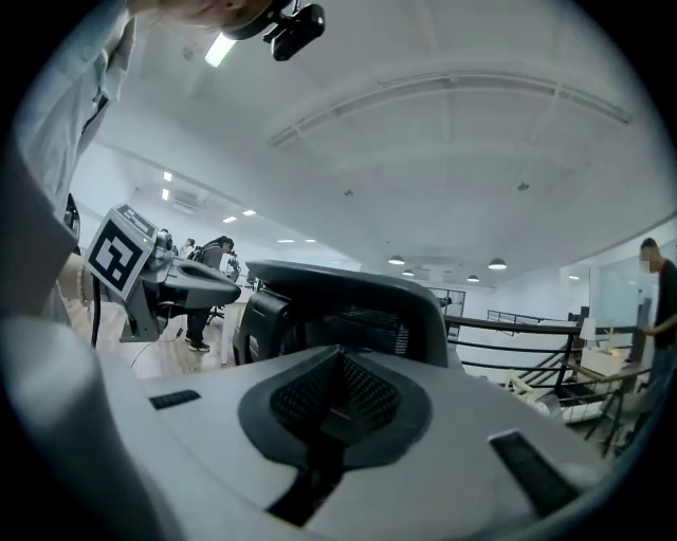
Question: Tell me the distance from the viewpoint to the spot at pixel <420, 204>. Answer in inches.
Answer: About 130.5 in.

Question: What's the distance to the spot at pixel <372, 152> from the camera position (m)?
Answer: Roughly 2.390 m from the viewpoint.

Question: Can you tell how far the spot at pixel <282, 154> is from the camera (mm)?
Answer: It's 2480 mm away.

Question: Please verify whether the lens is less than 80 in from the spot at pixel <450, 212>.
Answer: No.

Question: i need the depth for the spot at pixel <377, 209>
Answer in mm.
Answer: I'd estimate 3913 mm.

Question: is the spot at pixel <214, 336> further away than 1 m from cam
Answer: Yes.

